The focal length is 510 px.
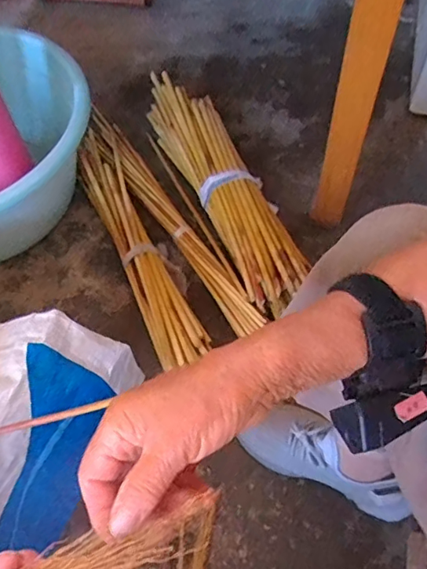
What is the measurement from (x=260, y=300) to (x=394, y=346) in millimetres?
471

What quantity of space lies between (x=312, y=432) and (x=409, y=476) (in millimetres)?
205

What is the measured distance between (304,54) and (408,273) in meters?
0.93

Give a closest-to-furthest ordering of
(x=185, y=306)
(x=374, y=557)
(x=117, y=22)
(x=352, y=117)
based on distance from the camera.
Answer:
(x=374, y=557) → (x=352, y=117) → (x=185, y=306) → (x=117, y=22)

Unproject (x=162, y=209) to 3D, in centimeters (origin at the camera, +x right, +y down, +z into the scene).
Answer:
(-8.8, -13.0, 88.8)

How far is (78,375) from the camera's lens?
514 millimetres

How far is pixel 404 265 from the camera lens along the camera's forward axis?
300mm

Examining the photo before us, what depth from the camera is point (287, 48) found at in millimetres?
1110

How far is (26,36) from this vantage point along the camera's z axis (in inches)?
34.89

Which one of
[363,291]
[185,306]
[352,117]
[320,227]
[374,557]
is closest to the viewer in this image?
[363,291]

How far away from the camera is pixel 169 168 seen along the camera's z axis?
97.9 centimetres

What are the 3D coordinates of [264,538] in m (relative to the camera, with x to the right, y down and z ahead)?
(0.064, 0.321, 0.636)

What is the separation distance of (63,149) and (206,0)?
655mm

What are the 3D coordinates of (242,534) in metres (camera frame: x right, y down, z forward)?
(0.036, 0.318, 0.639)

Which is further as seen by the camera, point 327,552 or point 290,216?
point 290,216

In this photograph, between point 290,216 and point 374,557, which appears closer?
point 374,557

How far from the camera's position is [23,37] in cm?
88.8

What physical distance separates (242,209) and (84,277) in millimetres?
290

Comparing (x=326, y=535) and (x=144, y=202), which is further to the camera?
(x=144, y=202)

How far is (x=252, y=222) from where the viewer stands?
2.657 ft

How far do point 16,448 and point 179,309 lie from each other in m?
0.35

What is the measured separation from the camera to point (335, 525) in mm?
631

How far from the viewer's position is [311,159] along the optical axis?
94.3cm
